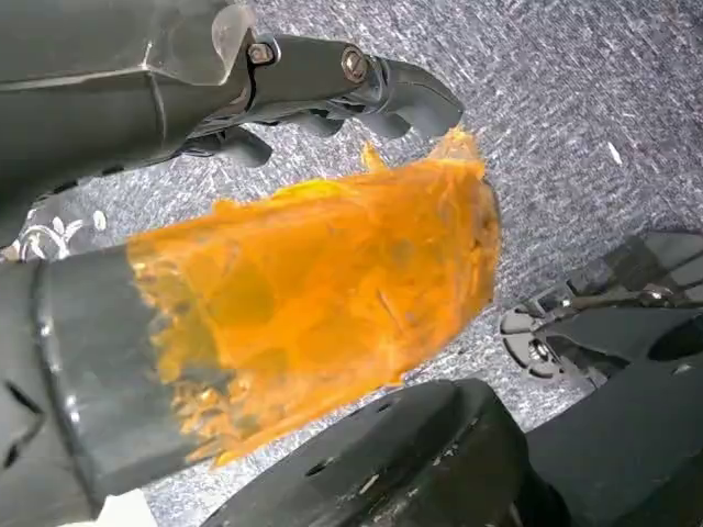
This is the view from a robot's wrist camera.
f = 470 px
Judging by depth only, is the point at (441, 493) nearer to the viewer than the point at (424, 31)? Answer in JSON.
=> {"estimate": true}
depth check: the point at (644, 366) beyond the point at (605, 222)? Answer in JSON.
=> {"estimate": false}
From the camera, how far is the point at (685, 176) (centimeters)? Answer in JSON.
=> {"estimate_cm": 49.8}
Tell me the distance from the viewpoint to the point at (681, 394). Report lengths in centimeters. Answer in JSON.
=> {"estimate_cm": 15.5}
